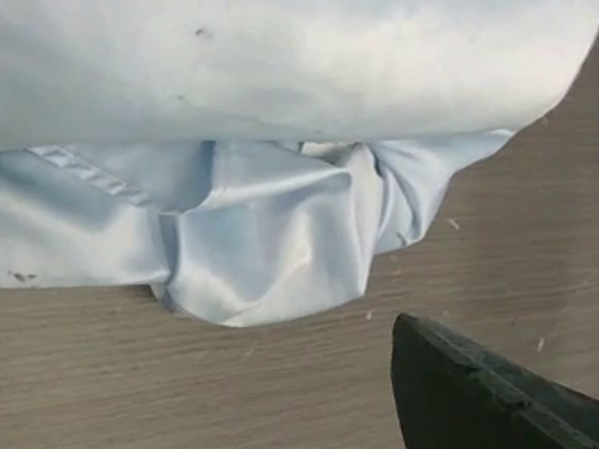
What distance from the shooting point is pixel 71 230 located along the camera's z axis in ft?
0.923

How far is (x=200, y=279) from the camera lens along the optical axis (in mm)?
313

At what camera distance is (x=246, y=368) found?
386mm

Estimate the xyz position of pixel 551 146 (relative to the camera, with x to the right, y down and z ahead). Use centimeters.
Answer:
(15.0, -4.7, 51.7)

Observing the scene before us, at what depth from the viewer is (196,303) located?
322mm

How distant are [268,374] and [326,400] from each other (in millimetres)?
44

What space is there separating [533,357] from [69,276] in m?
0.347

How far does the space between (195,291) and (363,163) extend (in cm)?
10.5

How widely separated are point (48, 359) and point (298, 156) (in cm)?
13.1

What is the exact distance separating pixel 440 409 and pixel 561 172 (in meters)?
0.428

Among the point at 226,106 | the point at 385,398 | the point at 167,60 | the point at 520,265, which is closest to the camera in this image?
the point at 167,60

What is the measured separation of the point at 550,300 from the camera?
0.538 metres

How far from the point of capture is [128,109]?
24.1cm

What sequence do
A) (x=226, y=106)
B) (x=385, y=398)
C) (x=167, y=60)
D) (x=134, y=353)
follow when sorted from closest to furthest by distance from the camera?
(x=167, y=60)
(x=226, y=106)
(x=134, y=353)
(x=385, y=398)

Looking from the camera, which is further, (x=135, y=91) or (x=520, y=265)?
(x=520, y=265)

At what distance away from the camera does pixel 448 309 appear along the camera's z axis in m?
0.476

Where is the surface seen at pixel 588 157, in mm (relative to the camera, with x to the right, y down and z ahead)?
(180, -42, 544)

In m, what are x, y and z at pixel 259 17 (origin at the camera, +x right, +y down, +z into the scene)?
(-0.013, -0.064, 0.248)

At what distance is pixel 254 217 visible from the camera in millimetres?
325

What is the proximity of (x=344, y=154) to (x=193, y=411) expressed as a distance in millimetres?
136

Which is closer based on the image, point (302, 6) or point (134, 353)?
point (302, 6)

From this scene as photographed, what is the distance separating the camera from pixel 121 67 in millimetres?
227

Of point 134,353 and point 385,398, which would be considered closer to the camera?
point 134,353
